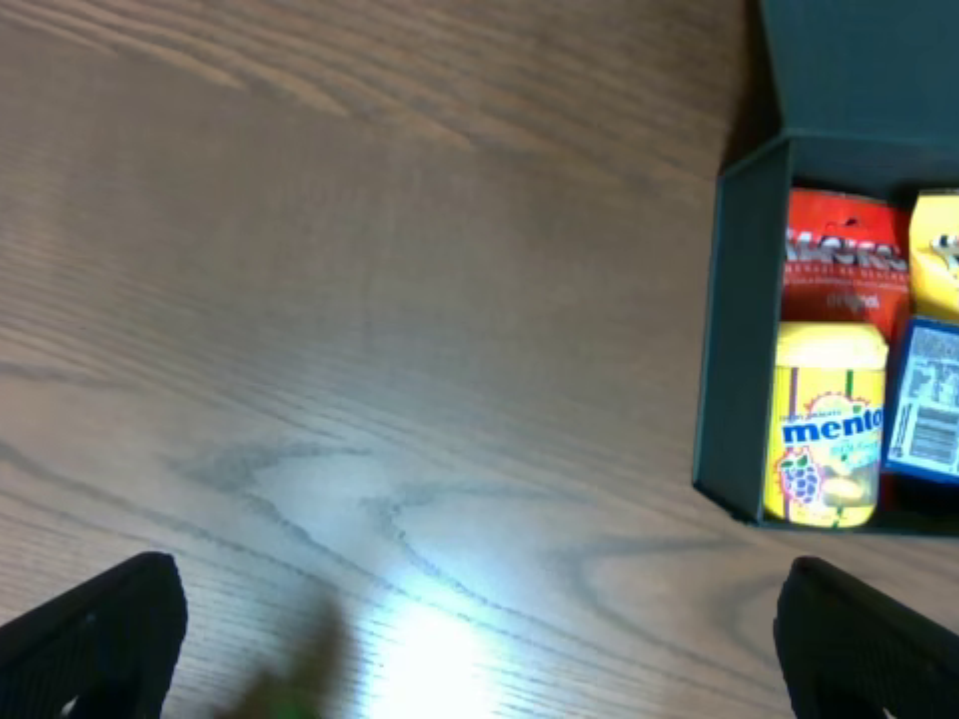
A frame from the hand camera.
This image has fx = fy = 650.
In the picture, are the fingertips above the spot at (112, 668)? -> yes
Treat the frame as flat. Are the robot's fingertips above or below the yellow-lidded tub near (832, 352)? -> below
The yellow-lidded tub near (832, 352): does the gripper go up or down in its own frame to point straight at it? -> down
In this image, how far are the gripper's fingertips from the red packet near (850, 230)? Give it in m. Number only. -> 0.336
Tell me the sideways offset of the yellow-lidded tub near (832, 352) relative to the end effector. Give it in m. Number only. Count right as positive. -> +0.160
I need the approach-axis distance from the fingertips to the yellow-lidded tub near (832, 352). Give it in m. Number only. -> 0.189
